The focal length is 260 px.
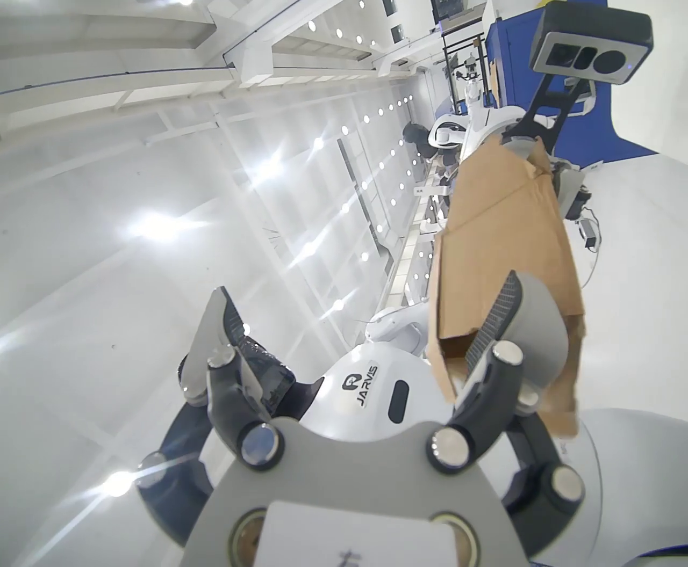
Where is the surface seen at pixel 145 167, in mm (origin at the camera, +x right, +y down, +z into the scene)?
(-2790, -1444, 3239)

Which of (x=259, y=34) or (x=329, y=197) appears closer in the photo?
(x=259, y=34)

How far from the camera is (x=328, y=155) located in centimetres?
572.0

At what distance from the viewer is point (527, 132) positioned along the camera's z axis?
0.24 meters

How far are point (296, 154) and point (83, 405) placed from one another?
16.388 ft

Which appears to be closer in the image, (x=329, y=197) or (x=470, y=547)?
(x=470, y=547)

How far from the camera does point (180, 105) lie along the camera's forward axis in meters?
3.55

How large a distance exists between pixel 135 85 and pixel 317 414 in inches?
172.26

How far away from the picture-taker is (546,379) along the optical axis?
0.253 feet

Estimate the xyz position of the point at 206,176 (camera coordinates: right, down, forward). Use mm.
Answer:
(-2243, -1506, 3781)

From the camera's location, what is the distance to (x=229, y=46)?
3.67 metres

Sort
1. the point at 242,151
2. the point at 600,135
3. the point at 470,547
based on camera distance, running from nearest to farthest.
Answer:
the point at 470,547 → the point at 600,135 → the point at 242,151

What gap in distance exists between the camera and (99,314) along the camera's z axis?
2.86 metres

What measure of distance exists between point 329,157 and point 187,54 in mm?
3032

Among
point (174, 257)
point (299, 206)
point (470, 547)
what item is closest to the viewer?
point (470, 547)

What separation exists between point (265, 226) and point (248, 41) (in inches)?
111.22

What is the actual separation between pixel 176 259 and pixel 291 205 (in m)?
2.17

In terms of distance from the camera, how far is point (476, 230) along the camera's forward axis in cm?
17.1

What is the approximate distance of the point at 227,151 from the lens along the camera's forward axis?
4.05m

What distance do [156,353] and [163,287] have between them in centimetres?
86.2

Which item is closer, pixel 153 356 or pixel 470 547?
pixel 470 547

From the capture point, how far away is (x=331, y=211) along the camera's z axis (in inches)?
221.20

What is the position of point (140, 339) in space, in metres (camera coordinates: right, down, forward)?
(-2.740, 0.814, 3.121)
